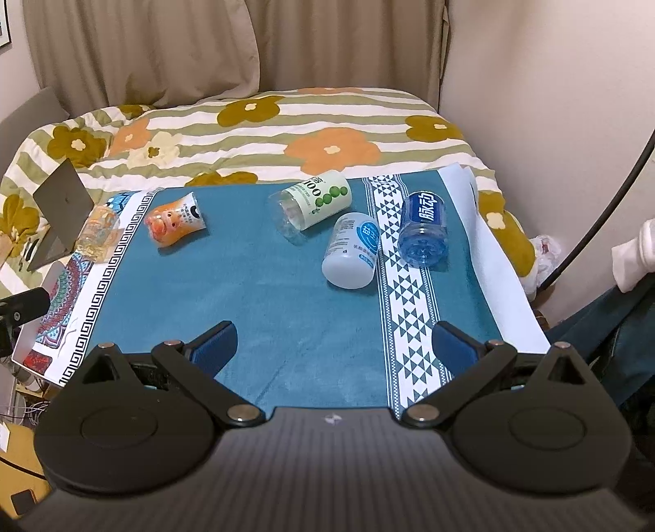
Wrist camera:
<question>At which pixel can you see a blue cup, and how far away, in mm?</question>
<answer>(424, 229), 348 mm</answer>
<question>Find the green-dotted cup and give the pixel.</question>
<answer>(313, 203)</answer>
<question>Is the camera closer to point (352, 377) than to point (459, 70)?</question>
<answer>Yes</answer>
